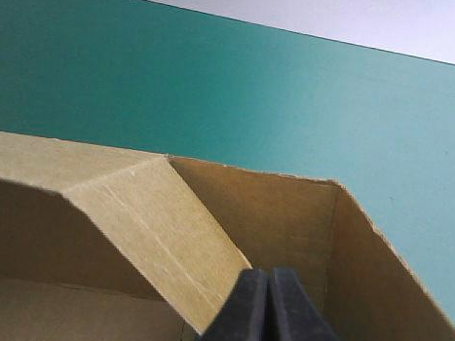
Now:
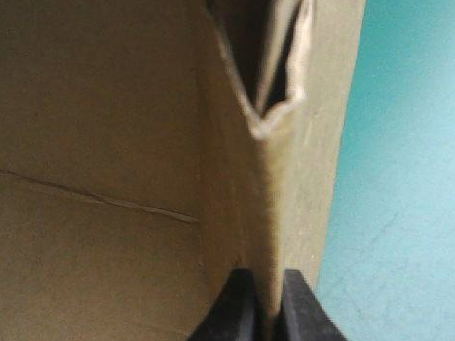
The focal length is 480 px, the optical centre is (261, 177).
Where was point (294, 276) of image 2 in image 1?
on the gripper
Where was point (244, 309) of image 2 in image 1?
on the gripper
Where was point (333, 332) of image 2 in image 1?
on the gripper
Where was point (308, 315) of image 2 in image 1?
on the gripper
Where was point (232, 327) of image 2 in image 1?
on the gripper
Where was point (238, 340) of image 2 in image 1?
on the gripper
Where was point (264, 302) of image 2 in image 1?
on the gripper
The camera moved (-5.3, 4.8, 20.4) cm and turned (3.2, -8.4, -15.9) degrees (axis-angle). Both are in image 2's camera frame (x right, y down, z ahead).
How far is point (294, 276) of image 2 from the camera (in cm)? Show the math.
Same point in image 1: it moves with the camera, so can't triangulate
Depth ≈ 11.4 cm
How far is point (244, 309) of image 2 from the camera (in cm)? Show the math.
Same point in image 1: it moves with the camera, so can't triangulate
Depth ≈ 9.6 cm
